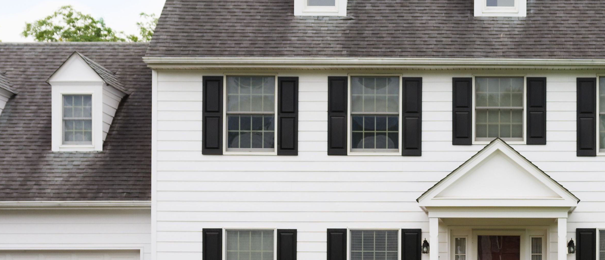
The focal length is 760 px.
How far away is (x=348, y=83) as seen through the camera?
13230 millimetres

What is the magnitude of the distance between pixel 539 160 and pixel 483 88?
156 centimetres

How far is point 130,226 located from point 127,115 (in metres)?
2.35

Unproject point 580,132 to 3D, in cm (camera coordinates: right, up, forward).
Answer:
(475, -4, 1276)

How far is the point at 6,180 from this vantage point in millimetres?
14030

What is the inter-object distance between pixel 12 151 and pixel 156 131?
3176 mm

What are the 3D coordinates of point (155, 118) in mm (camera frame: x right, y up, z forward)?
(-2517, 196, 13328)

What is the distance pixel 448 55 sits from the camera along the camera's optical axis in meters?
12.9

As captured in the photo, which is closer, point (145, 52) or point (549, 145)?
point (549, 145)

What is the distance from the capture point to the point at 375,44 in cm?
1327

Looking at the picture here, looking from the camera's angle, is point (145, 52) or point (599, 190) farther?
point (145, 52)

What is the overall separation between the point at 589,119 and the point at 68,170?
929 cm

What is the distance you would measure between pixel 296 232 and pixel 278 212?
1.51 ft

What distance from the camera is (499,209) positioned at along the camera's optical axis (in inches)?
481

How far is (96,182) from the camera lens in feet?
45.4

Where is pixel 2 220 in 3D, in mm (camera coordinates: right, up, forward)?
(-5350, -1629, 13918)

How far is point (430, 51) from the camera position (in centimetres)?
1306

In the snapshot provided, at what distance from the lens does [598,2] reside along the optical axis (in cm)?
1372

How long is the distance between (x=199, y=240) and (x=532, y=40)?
6.75m

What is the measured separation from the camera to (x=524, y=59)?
12787 millimetres
